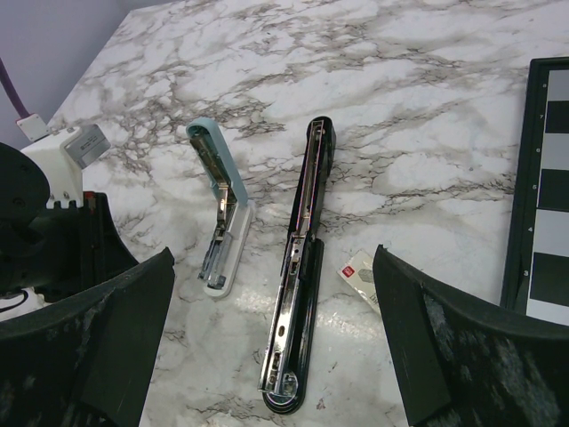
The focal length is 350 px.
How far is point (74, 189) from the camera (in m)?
0.291
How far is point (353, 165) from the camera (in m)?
0.370
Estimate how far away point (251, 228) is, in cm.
38.2
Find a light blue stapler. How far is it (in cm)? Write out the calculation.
Position in the image: (218, 271)
Endpoints: (215, 122), (230, 290)
Apparent span = √((230 - 215)² + (290 - 122)²) = 169 px
Physical span ≈ 16.5 cm
Depth = focal length × physical span / apparent span = 350 × 16.5 / 169 = 34.2 cm
